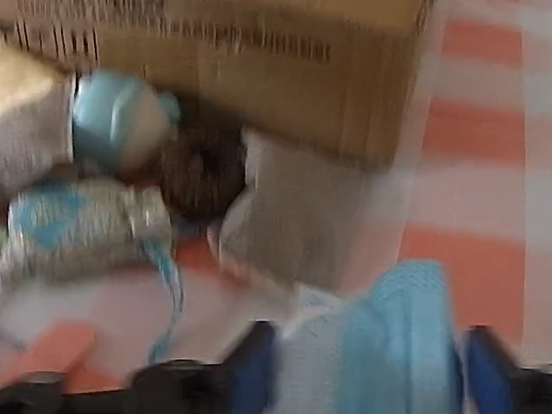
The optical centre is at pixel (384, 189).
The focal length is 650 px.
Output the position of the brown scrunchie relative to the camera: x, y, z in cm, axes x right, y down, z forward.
-7.6, -1.3, 28.5
